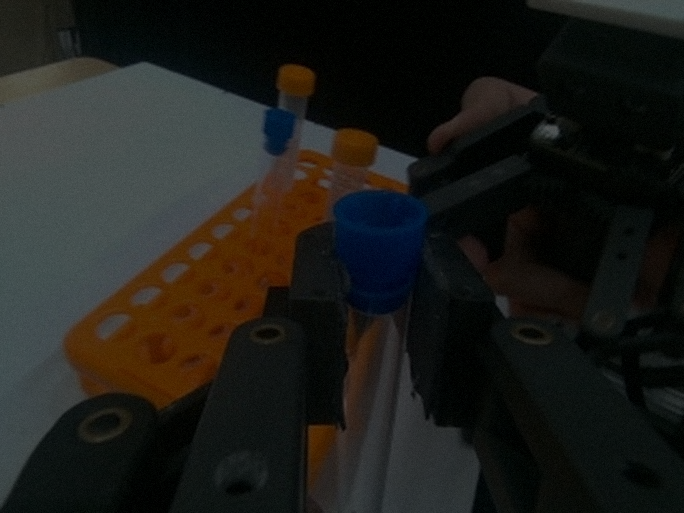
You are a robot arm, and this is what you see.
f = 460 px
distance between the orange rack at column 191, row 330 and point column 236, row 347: 6 inches.
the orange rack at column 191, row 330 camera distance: 8 inches.
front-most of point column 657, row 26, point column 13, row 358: Point column 657, row 26.
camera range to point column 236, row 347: 3 inches.
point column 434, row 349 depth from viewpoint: 3 inches.
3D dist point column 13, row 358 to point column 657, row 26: 12 inches.
